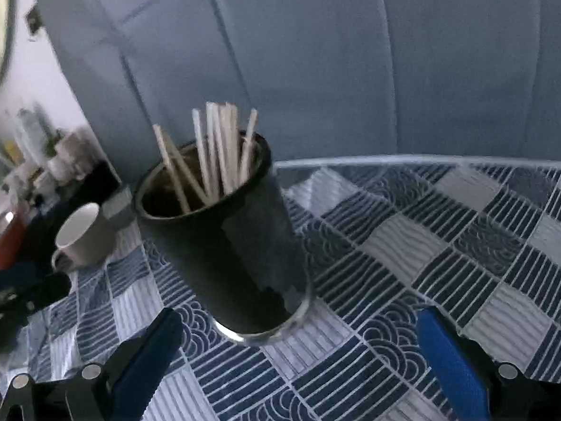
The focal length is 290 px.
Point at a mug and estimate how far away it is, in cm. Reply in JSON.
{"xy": [87, 237], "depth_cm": 36.7}
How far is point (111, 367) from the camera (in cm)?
7.0
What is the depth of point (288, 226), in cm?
23.3
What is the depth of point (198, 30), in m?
0.32
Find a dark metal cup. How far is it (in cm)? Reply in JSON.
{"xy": [237, 252], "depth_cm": 19.4}
